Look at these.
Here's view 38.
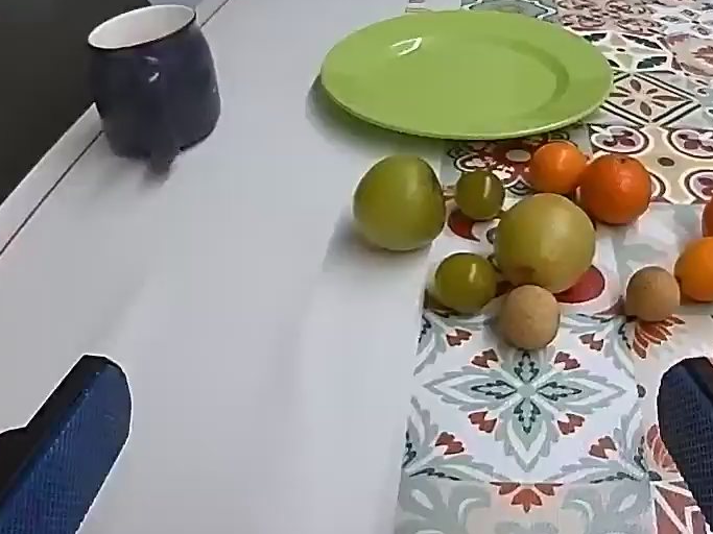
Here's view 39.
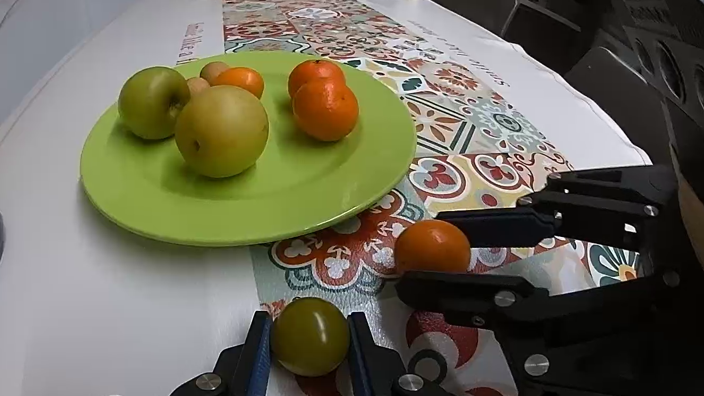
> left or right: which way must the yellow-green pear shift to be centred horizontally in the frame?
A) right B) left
A) right
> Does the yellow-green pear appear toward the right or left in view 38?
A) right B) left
A) right
